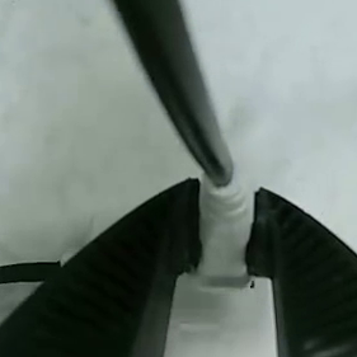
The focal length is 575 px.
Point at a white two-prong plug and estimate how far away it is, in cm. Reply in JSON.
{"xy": [221, 241], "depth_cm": 12.4}
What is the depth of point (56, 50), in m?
0.192
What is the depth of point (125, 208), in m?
0.169
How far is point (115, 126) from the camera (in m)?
0.179
